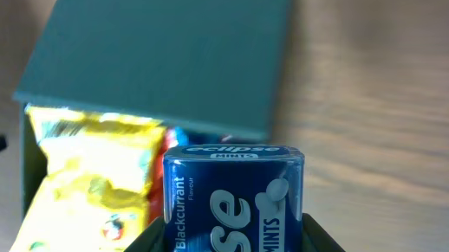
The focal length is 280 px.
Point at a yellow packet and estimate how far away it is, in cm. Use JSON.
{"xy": [85, 222], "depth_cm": 23.4}
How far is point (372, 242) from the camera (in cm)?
27.0
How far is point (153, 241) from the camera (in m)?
0.073
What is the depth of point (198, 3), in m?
0.232
